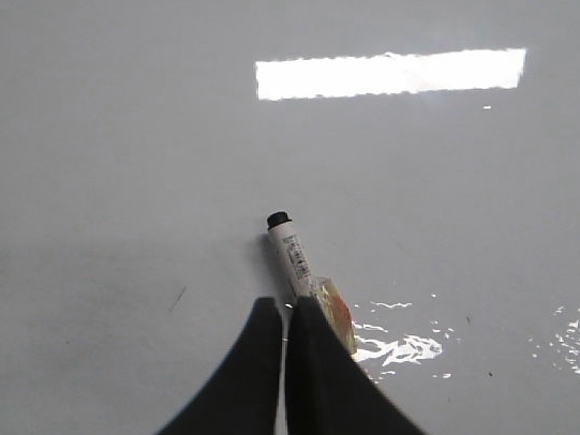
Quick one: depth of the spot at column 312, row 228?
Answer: About 0.338 m from the camera.
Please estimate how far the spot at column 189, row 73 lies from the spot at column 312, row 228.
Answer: They're about 0.132 m apart.
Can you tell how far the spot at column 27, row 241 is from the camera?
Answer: 0.319 m from the camera.
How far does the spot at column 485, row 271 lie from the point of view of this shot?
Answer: Its depth is about 0.346 m.
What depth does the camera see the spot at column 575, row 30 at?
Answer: The depth is 0.384 m.
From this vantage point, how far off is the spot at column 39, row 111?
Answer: 0.333 m, roughly.
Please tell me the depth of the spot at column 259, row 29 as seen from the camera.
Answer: It's 0.358 m away.
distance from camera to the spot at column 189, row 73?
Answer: It's 0.348 m away.
